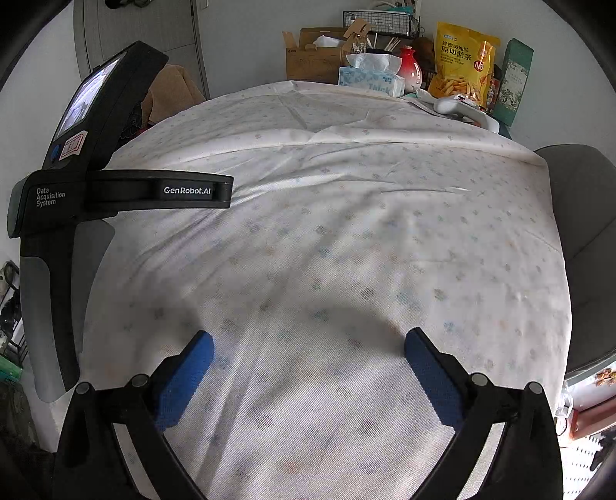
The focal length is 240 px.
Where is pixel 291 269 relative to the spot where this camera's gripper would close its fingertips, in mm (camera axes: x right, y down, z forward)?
(-11, -33, 6)

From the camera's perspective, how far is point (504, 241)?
149mm

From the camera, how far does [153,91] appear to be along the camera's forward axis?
0.482 metres

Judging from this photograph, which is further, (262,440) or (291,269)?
(291,269)

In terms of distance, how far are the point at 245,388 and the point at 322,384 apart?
0.124ft

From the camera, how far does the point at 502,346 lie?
0.328 feet

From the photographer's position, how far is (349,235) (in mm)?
149

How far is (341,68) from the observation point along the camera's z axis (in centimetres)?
40.6

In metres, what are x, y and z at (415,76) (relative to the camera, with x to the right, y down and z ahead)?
(0.278, -0.484, 0.421)

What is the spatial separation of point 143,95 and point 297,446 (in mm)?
822

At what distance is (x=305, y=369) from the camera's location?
0.105 m

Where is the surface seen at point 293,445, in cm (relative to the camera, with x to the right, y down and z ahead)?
(-0.7, 8.4, 8.6)

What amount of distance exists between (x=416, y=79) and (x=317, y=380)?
682mm

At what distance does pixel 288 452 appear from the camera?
0.084 meters

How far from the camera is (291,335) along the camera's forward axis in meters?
0.115

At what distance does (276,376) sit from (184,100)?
783mm

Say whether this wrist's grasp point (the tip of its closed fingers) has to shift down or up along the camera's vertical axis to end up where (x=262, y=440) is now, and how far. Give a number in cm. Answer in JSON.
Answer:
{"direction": "down", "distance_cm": 4.7}

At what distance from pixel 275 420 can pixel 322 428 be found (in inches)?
0.87

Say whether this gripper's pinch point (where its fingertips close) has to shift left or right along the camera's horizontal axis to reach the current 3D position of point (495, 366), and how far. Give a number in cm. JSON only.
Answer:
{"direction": "right", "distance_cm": 10.6}

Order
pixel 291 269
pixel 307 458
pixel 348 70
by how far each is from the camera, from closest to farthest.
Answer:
1. pixel 307 458
2. pixel 291 269
3. pixel 348 70

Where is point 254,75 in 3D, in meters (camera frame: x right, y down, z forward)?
(-0.332, -1.168, 1.098)

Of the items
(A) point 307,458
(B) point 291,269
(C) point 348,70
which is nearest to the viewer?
(A) point 307,458

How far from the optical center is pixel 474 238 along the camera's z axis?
0.152 m

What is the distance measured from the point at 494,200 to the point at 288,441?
0.266m

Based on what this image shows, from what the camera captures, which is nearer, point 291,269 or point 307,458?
point 307,458

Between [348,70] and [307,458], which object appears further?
[348,70]

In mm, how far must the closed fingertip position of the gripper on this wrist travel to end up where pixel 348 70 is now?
554
